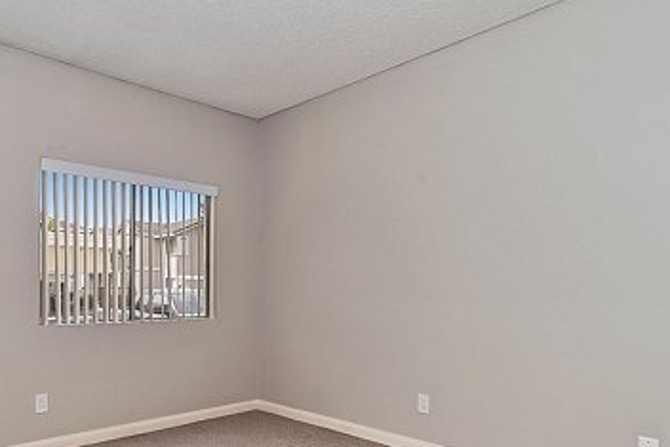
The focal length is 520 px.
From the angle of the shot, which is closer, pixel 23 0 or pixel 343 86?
pixel 23 0

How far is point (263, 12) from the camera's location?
2.97 m

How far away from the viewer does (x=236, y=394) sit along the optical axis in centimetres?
422

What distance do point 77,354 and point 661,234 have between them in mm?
3344

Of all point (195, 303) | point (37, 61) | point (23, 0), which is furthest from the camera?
point (195, 303)

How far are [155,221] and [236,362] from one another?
1.40m

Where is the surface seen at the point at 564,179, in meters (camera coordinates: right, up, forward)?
(1.16, 0.20, 2.96)

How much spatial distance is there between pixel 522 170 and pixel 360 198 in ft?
3.73

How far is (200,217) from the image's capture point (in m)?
4.09

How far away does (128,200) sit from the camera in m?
3.54

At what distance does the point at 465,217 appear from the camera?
10.9 ft

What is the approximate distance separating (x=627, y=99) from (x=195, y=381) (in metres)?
3.27

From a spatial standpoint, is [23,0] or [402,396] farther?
[402,396]

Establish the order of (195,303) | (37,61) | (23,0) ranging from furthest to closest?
(195,303), (37,61), (23,0)

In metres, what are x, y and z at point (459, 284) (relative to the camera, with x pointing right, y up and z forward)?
(0.74, -0.39, 3.29)

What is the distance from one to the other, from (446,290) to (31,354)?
2.63 meters

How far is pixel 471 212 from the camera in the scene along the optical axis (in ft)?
10.8

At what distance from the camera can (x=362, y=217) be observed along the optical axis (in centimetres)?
384

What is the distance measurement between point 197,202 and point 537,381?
267cm

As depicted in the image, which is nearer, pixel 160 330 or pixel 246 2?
pixel 246 2

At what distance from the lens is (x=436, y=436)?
3.25m

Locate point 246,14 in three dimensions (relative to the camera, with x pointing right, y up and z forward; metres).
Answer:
(-0.50, 1.13, 2.97)

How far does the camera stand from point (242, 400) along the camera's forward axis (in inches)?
168
